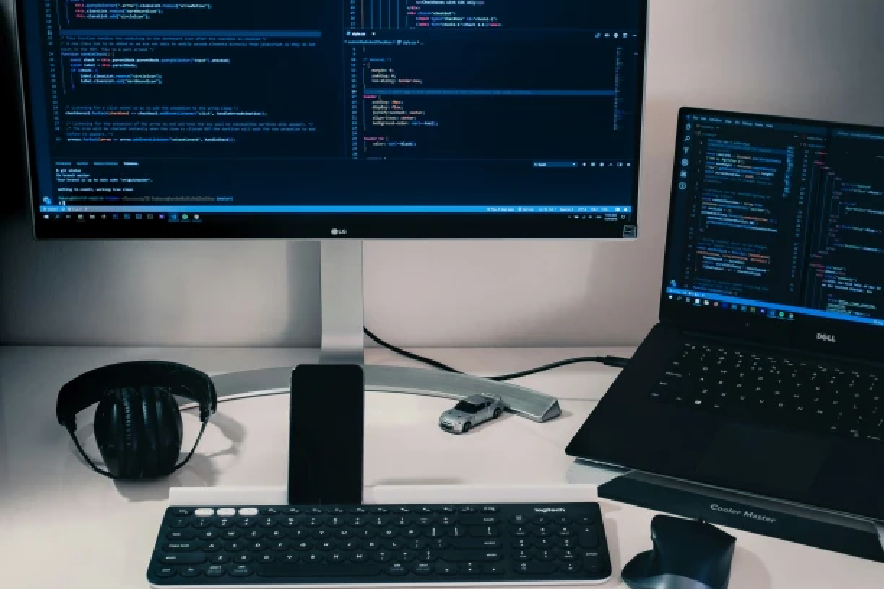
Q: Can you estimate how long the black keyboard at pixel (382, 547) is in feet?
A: It's about 1.2ft long.
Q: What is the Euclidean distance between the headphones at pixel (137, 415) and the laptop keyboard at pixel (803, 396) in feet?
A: roughly 2.0ft
